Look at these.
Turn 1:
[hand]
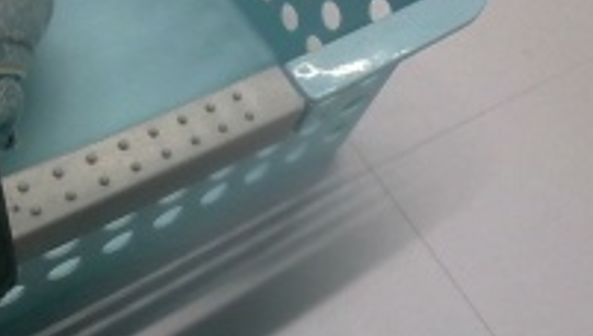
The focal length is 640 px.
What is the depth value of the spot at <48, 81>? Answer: About 0.210 m.
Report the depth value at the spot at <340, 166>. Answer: The depth is 0.221 m.
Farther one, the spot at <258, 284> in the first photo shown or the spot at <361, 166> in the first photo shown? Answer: The spot at <361, 166> in the first photo shown is farther.
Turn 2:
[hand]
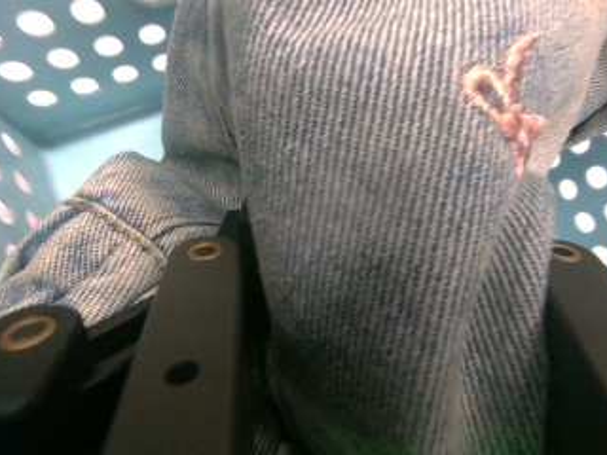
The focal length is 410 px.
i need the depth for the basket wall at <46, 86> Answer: Close to 0.149 m.
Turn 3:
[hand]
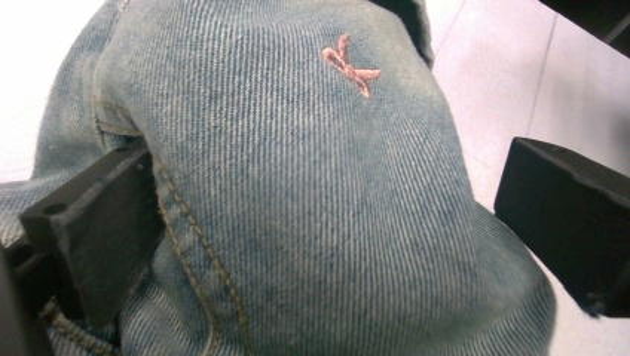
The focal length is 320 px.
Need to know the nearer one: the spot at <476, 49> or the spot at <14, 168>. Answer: The spot at <14, 168> is closer.
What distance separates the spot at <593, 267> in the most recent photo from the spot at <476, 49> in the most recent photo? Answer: About 0.259 m, straight-line.
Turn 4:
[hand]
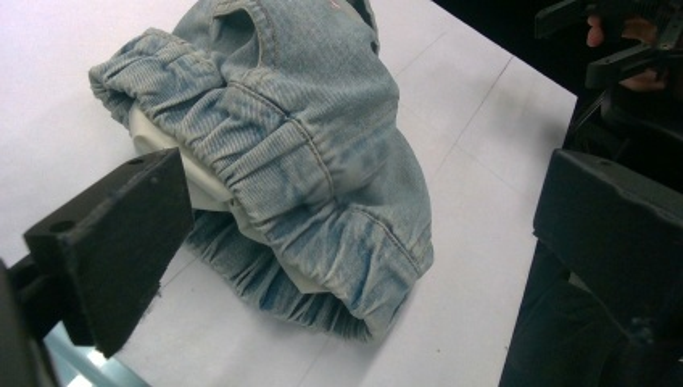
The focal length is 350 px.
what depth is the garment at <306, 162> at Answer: The camera is 0.172 m from the garment at <306, 162>.
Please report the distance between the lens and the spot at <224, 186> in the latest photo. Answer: 0.162 m.
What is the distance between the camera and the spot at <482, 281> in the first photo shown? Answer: 0.212 m from the camera.
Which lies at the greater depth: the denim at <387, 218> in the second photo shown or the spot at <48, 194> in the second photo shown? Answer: The spot at <48, 194> in the second photo shown.
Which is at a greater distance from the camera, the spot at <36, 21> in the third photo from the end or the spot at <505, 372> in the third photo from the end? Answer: It's the spot at <36, 21> in the third photo from the end.
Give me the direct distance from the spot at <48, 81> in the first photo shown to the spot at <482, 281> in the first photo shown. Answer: Around 0.157 m.
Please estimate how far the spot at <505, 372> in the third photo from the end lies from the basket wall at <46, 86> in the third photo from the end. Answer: They're about 0.166 m apart.
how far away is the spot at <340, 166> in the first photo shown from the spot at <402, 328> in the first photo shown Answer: It's about 0.059 m.
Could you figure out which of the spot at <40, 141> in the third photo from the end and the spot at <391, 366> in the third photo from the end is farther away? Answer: That's the spot at <40, 141> in the third photo from the end.
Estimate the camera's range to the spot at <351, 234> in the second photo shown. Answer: Maybe 0.061 m.
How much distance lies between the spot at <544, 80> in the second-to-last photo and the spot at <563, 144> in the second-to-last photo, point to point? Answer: That's roughly 0.067 m.
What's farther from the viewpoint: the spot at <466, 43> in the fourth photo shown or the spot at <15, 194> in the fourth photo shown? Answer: Looks like the spot at <466, 43> in the fourth photo shown.
